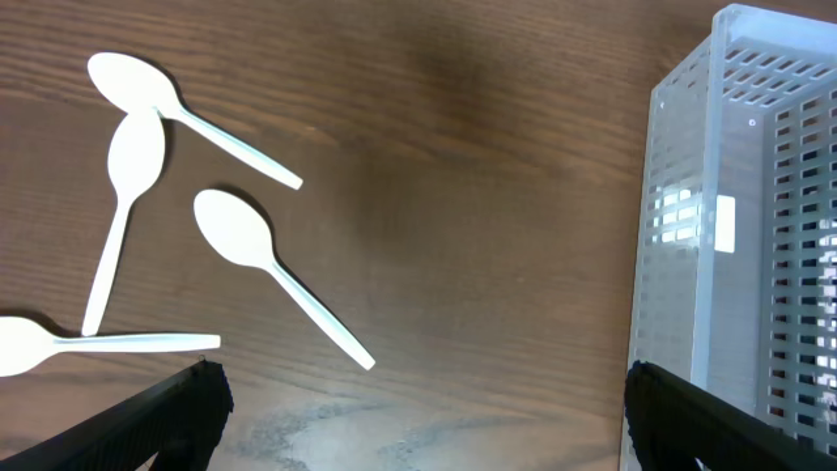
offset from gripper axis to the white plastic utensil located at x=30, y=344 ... left 10 inches; down 5 inches
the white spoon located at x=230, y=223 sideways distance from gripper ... left 5 inches
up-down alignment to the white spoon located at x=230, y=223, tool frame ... down 2 inches
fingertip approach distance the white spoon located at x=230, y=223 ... 8 inches
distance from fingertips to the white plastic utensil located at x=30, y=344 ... 13 inches
